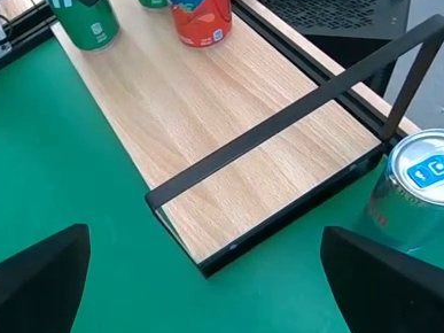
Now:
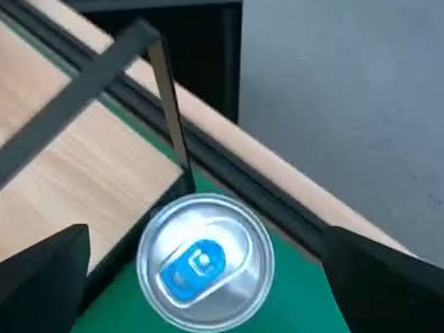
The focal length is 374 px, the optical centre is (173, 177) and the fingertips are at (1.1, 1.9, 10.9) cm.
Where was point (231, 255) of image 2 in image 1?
out of view
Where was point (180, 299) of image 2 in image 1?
[419, 185]
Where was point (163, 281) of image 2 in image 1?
[408, 174]
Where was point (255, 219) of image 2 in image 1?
out of view
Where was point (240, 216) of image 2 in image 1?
out of view
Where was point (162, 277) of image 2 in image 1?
[407, 172]
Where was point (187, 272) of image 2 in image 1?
[426, 171]
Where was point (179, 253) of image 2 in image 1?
[421, 160]
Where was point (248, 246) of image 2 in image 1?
out of view
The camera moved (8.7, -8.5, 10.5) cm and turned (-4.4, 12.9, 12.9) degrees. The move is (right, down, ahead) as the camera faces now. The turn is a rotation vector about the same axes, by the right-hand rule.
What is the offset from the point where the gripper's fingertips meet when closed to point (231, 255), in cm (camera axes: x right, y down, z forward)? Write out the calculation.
In image 1: out of view, so can't triangulate
Estimated depth ≈ 14.1 cm
Right of the camera = (x − centre x) × depth / focal length = (231 − 173) × 14.1 / 374 = 2.2 cm
Down from the camera = (y − centre y) × depth / focal length = (255 − 177) × 14.1 / 374 = 2.9 cm
From the fingertips = (right, down, depth) − fingertips = (2.2, 2.9, 14.1) − (1.1, 1.9, 10.9) = (1.1, 1.0, 3.2) cm
Between the fingers? no
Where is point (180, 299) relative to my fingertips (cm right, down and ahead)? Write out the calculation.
In image 1: (419, 185)
Lens distortion: small
With the camera's turn undone = (419, 185) rotated by (4.4, -12.9, -12.9) degrees = (307, 116)
Disparity in y = 116 − 299 = -183 px
Pixels from centre = 116 − 177 = -61 px
Depth = (focal length × move down − pixels from centre × move ahead) / disparity = (374 × (-8.5) − (-61) × 10.5) / (-183) = (-3179 − (-640.5)) / (-183) = -2538.5 / (-183) = 13.9 cm
Right of the camera = (x − centre x) × depth / focal length = (180 − 173) × 13.9 / 374 = 0.3 cm
Down from the camera = (y − centre y) × depth / focal length = (299 − 177) × 13.9 / 374 = 4.5 cm
From the fingertips = (right, down, depth) − fingertips = (0.3, 4.5, 13.9) − (1.1, 1.9, 10.9) = (-0.8, 2.6, 3.0) cm
Between the fingers? no
